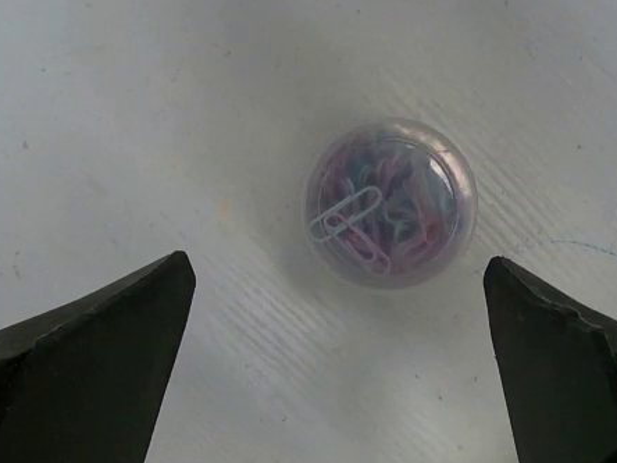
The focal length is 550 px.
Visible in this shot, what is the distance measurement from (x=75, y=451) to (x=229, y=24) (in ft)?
0.618

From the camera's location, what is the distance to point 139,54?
24.3 centimetres

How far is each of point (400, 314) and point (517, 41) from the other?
0.416 feet

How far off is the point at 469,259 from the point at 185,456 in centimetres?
15.6

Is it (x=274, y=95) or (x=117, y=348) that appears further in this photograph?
(x=274, y=95)

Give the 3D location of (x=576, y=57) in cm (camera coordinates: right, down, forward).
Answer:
(11.2, -7.3, 21.5)

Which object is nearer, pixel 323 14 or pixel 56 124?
pixel 323 14

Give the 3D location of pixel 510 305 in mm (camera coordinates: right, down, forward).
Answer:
(47, 17, 125)

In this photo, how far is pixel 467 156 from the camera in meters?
0.226

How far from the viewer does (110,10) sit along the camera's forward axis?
24.3cm

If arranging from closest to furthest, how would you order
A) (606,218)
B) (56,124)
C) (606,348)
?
1. (606,348)
2. (606,218)
3. (56,124)

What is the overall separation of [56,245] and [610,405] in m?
0.241

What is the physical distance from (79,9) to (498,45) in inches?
7.21

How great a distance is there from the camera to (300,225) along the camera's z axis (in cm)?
23.9

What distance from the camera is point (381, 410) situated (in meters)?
0.242

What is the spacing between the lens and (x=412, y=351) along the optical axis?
0.237 meters

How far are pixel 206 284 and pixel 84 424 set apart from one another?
150mm

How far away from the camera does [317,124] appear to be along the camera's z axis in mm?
234

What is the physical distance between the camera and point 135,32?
9.52 inches

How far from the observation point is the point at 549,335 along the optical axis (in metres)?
0.099

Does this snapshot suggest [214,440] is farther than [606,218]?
Yes

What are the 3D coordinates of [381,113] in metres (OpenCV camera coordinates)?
(0.031, -0.051, 0.230)

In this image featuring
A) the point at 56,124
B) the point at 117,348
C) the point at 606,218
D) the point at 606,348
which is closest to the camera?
the point at 606,348
